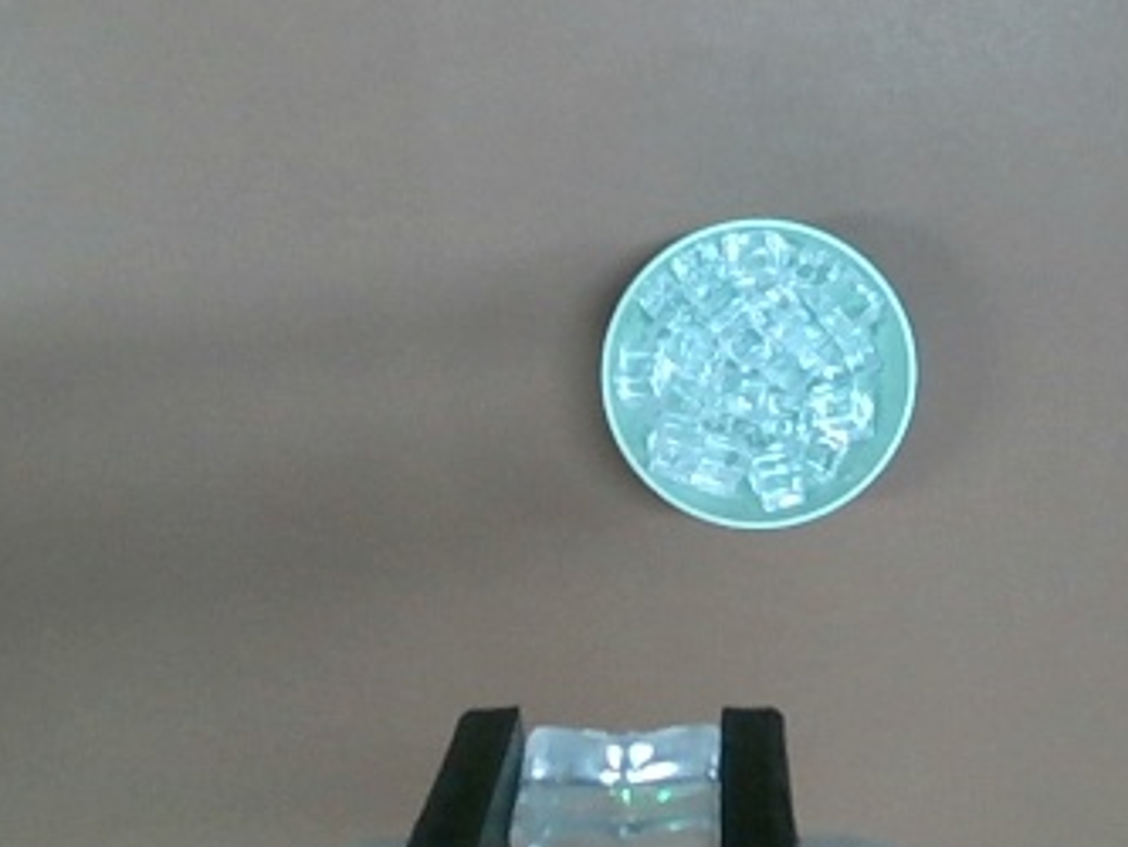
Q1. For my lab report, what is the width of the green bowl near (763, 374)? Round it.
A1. 14 centimetres

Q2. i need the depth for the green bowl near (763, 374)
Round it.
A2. 58 centimetres

